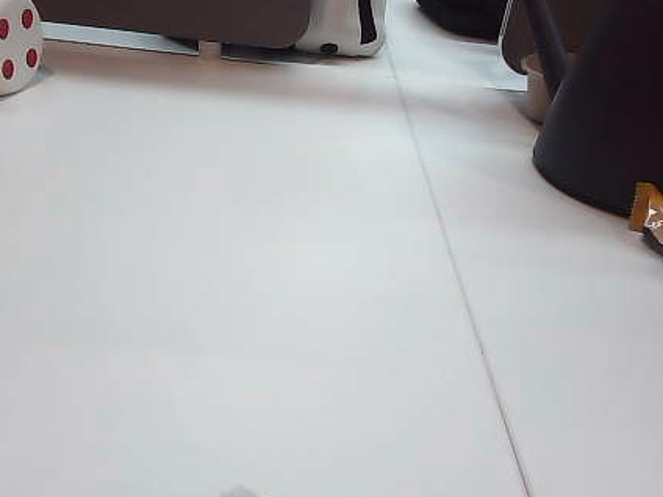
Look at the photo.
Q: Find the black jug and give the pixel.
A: (x=648, y=89)
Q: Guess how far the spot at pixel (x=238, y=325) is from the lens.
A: 369mm
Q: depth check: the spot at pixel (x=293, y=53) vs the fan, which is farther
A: no fan in view
